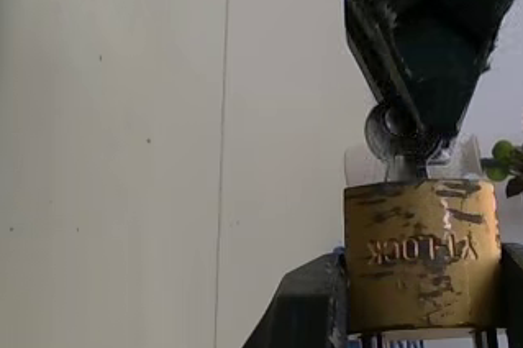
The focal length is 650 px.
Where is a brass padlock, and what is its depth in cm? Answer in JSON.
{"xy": [422, 255], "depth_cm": 9.8}
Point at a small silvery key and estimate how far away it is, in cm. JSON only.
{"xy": [405, 155], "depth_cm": 10.4}
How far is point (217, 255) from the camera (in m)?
0.37
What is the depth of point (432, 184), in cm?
9.9
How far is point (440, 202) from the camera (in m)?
0.10
